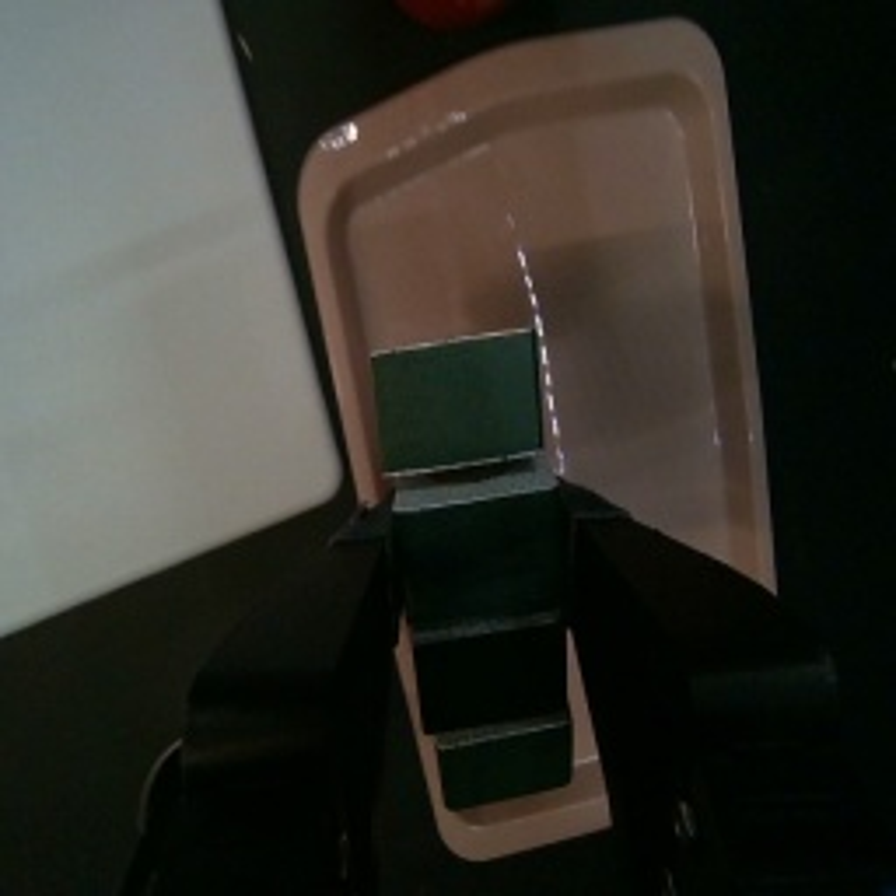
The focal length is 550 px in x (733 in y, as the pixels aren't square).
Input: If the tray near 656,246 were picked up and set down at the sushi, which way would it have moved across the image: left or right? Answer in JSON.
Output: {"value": "left"}
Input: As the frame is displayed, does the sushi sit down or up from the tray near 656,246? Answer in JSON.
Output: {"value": "down"}
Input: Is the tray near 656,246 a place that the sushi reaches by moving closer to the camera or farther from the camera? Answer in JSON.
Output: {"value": "farther"}
